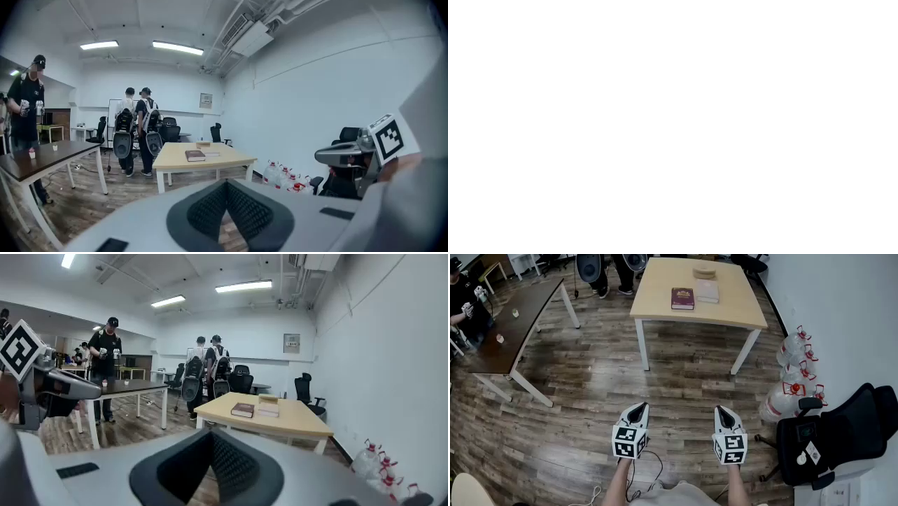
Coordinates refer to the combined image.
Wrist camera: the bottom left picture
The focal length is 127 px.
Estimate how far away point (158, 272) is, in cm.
277.9
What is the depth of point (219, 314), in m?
4.134
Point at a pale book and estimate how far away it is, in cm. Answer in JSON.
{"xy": [267, 406], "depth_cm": 103.9}
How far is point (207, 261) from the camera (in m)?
2.369
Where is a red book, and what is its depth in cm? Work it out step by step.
Position in the image: (242, 410)
Opposite edges: (232, 408), (254, 411)
Apparent size = sqrt((254 - 232)**2 + (411 - 408)**2) = 22 px
Actual size ~ 16.2 cm
Depth = focal length * actual size / apparent size = 127 * 16.2 / 22 = 93.5 cm
